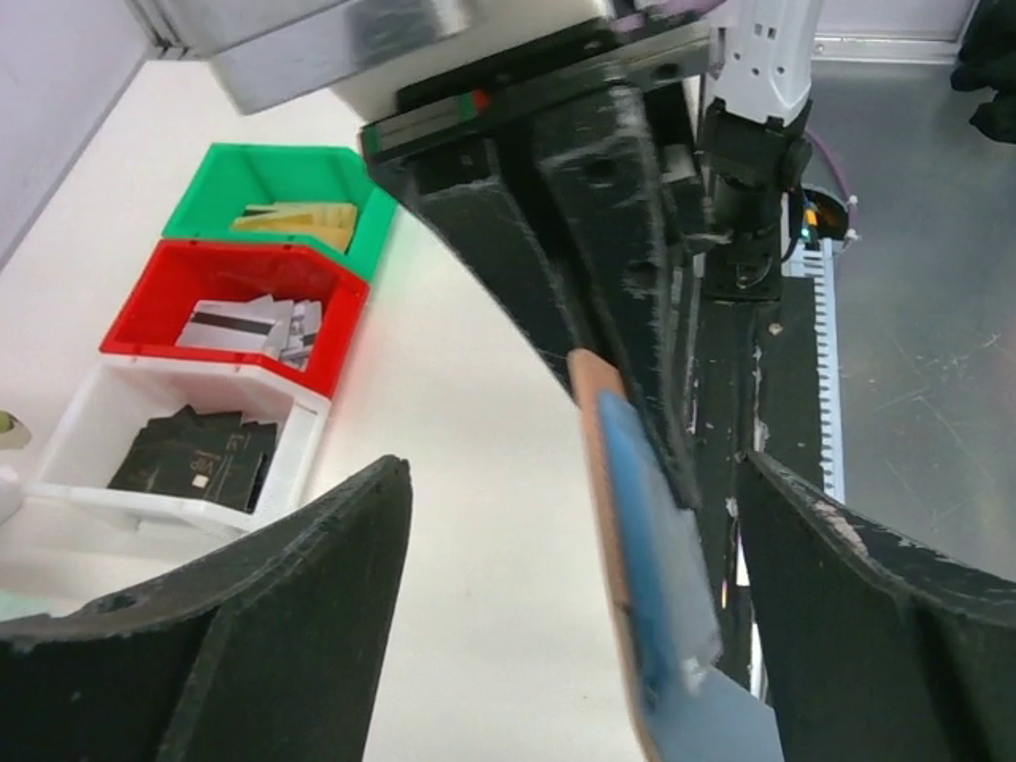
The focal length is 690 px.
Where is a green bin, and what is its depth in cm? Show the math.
Pixel: (250, 173)
Opposite edges: (193, 179), (391, 222)
Size in the image = √((391 − 193)² + (222 − 179)²) = 203 px
Real size ≈ 18.5 cm
Depth = focal length × real size ÷ size in the image = 690 × 18.5 ÷ 203 = 62.9 cm
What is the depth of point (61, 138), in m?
0.789
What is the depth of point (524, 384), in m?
0.594
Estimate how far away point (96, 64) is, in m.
0.826
